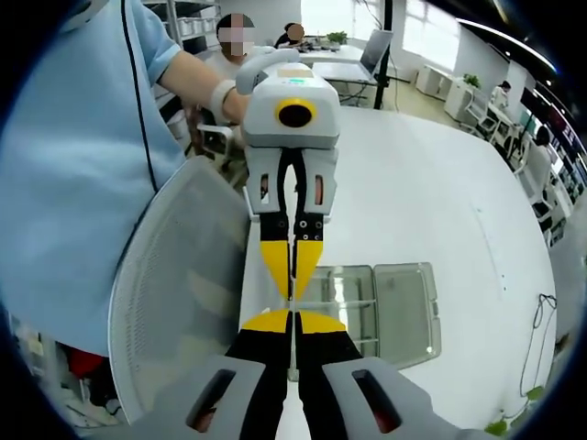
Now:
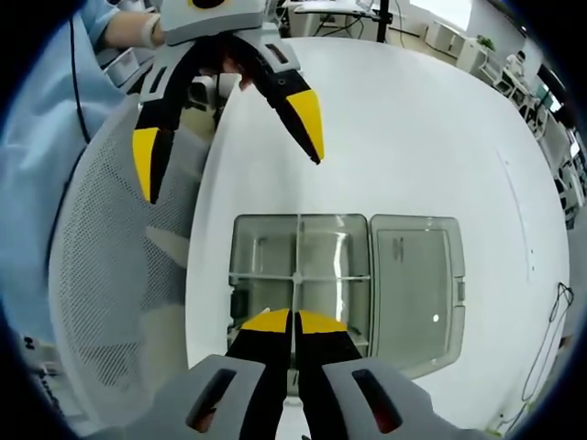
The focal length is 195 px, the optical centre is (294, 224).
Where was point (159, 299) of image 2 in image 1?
[213, 327]
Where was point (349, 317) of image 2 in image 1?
[362, 331]
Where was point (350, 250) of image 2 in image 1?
[360, 288]
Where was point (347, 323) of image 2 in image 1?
[360, 335]
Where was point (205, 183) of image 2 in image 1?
[252, 240]
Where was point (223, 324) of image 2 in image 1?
hidden
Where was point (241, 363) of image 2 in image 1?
on the gripper
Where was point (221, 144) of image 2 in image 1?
hidden
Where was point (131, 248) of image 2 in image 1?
[193, 286]
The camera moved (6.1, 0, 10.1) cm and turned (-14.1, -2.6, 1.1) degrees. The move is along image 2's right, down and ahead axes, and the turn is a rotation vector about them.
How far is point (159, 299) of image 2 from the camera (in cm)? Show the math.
Match in image 1: (213, 327)
Lens distortion: too large to triangulate
Depth by eye ≈ 19.1 cm
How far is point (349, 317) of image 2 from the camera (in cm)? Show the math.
Match in image 1: (362, 331)
Lens distortion: too large to triangulate
Depth by eye ≈ 17.5 cm
